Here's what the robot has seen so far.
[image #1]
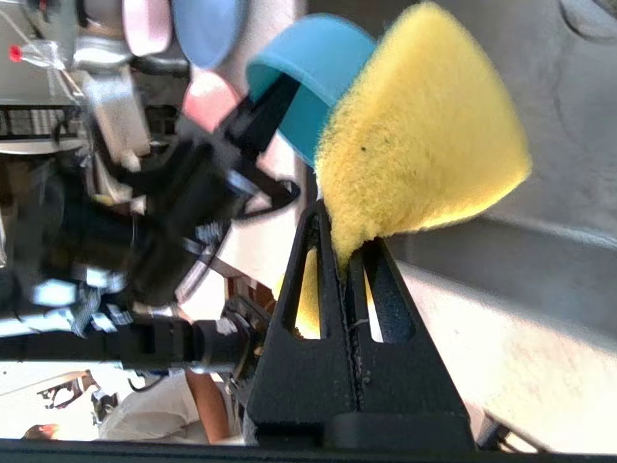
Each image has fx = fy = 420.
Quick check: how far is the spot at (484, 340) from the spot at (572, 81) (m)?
From the spot at (484, 340) to the spot at (572, 81) it is 0.304 meters.
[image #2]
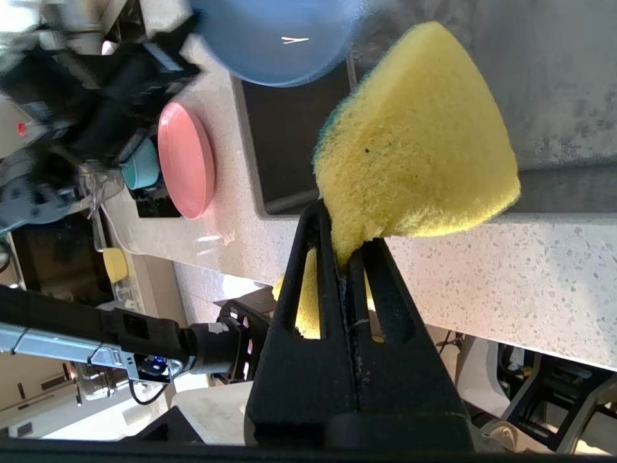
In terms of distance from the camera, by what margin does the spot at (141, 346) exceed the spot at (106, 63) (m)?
The spot at (141, 346) is more remote from the camera than the spot at (106, 63) by 0.209 meters.
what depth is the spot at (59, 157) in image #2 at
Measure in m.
The spot at (59, 157) in image #2 is at a depth of 0.381 meters.
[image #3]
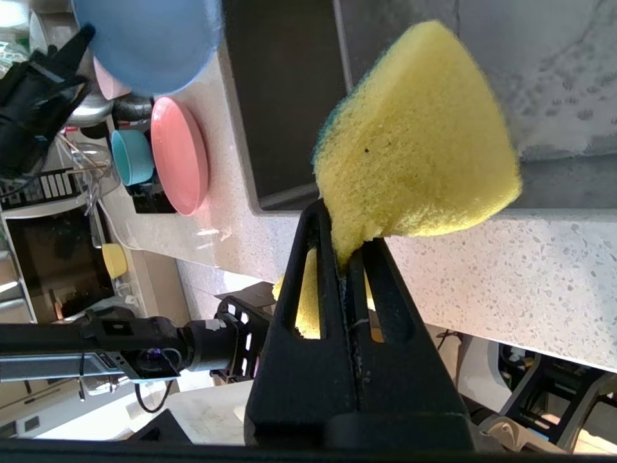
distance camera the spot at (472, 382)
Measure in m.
Looking through the camera, the spot at (472, 382) is about 1.165 meters away.
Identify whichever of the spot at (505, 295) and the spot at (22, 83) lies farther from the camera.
Of the spot at (505, 295) and the spot at (22, 83), the more remote from the camera is the spot at (22, 83).
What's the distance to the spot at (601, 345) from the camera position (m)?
The camera sees the spot at (601, 345) at a depth of 0.267 meters.
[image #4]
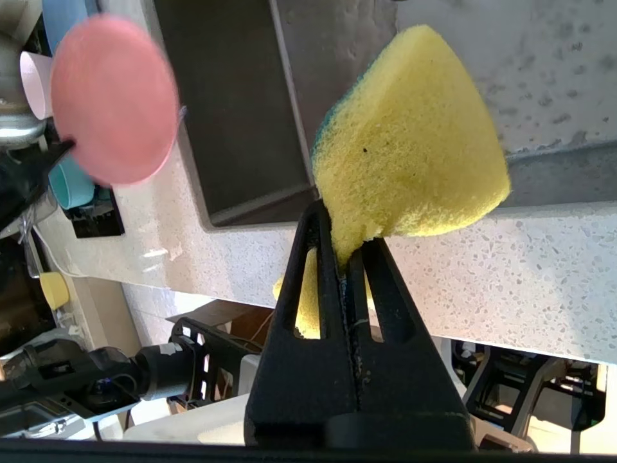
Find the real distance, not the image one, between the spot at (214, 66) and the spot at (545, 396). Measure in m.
In the real scene, the spot at (214, 66) and the spot at (545, 396) are separated by 1.087 meters, point to point.
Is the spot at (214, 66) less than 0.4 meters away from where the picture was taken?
no
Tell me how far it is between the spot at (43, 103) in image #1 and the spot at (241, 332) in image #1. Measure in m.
The spot at (241, 332) in image #1 lies at a distance from the spot at (43, 103) in image #1 of about 1.020 meters.
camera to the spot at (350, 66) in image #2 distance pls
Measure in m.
Measured from the camera, the spot at (350, 66) in image #2 is 0.681 meters away.
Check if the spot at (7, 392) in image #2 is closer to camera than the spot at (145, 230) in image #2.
no
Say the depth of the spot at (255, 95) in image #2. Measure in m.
The camera's distance to the spot at (255, 95) in image #2 comes out to 0.602 meters.
